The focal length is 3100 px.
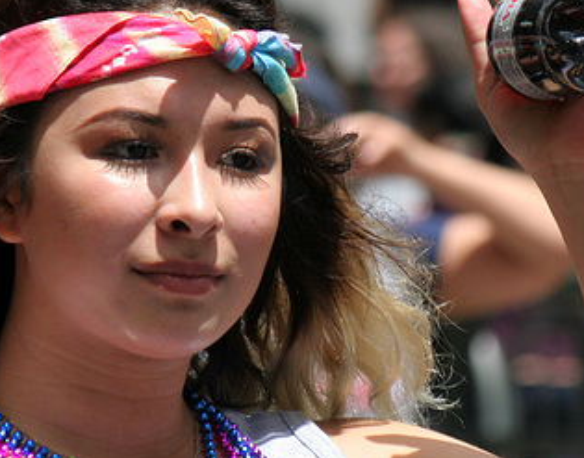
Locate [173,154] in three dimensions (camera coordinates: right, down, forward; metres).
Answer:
(-0.15, -0.09, 3.92)

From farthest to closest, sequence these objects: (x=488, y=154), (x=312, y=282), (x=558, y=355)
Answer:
(x=488, y=154), (x=558, y=355), (x=312, y=282)

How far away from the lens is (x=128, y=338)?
386 cm

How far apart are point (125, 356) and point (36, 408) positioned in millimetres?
143

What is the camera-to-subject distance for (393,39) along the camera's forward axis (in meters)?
11.2

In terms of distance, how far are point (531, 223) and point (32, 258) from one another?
4.33 metres

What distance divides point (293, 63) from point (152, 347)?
636 mm

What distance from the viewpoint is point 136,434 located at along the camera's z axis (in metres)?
4.20

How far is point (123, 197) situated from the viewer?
3820 millimetres

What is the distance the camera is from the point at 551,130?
414 cm

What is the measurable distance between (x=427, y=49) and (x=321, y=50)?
2.15 m

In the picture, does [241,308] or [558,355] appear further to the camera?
[558,355]

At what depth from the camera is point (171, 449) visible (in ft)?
14.1

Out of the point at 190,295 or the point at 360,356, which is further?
the point at 360,356

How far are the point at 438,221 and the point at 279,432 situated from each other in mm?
4568

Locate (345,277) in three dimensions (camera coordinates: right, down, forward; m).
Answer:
(0.08, 0.07, 4.75)

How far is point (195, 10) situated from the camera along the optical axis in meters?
4.28

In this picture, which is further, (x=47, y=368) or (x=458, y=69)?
(x=458, y=69)

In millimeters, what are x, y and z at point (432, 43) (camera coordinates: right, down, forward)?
(499, -657, 11010)

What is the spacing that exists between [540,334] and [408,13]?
6.09 ft

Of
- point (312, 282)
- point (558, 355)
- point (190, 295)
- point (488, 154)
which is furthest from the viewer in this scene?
point (488, 154)

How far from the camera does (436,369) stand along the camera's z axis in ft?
16.7

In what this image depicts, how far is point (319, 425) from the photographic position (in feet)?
15.0
